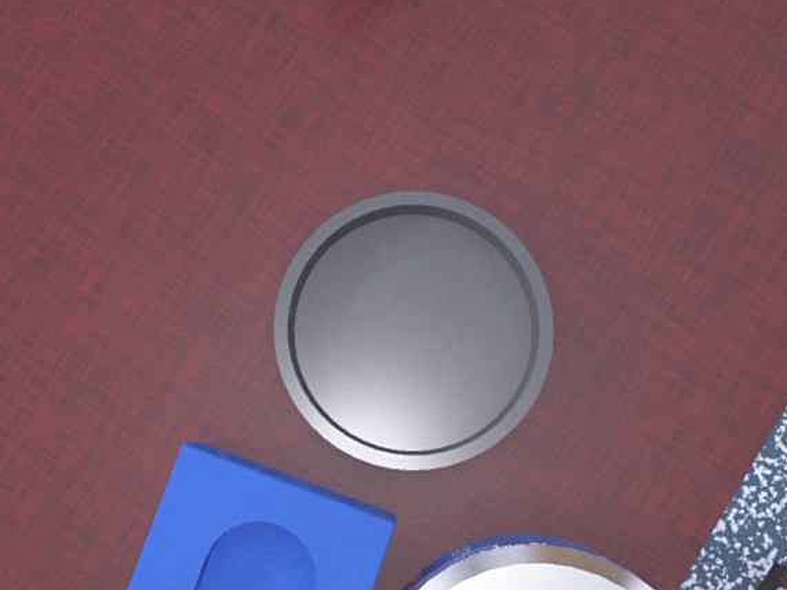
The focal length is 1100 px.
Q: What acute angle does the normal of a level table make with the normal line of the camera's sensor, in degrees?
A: 7
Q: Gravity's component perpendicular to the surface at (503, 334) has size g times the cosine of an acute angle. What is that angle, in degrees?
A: 0
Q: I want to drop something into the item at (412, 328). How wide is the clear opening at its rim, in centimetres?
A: 7
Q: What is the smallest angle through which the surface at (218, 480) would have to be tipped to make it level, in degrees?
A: 0
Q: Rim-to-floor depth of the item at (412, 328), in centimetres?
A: 1
